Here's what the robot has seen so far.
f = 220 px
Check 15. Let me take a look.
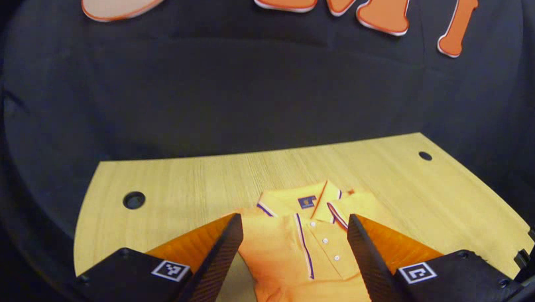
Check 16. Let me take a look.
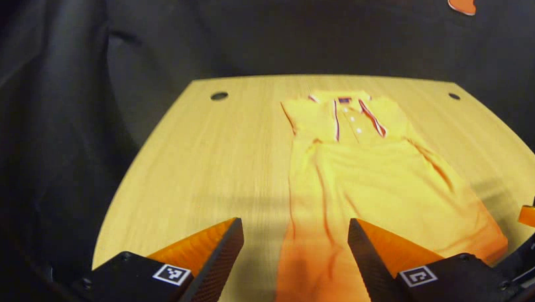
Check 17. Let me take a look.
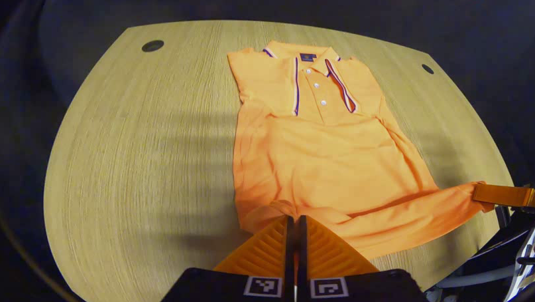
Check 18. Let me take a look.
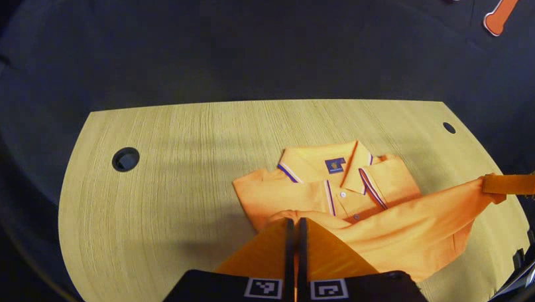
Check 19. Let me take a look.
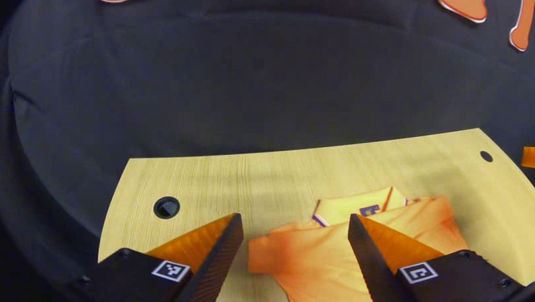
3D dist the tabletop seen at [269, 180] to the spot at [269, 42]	0.281 m
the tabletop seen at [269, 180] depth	0.414 m
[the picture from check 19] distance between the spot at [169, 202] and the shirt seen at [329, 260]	0.307 m
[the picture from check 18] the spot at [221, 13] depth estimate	0.258 m
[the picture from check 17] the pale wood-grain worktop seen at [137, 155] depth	0.273 m
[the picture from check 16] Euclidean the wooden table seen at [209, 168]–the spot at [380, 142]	0.265 m
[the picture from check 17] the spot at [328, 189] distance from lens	0.279 m
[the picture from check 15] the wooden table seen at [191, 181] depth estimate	0.491 m
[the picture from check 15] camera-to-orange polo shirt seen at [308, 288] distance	0.273 m
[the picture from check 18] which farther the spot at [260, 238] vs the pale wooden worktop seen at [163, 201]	The pale wooden worktop seen at [163, 201]
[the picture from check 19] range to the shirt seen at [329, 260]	0.271 m
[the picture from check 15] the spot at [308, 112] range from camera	0.544 m
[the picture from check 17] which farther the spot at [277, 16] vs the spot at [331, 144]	The spot at [277, 16]
